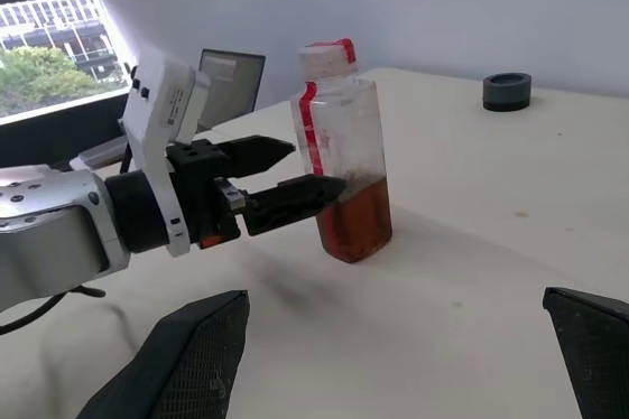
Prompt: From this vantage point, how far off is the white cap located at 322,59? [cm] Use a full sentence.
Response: The estimated depth of the white cap located at 322,59 from the camera is 28.8 centimeters.

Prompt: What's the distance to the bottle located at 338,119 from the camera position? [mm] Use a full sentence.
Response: Relative to the camera, the bottle located at 338,119 sits at a depth of 299 millimeters.

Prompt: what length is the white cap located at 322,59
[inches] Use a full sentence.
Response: The overall length of the white cap located at 322,59 works out to 1.5 inches.

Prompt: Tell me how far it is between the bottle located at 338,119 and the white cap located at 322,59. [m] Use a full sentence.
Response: The bottle located at 338,119 and the white cap located at 322,59 sit about 0.039 meters from each other.

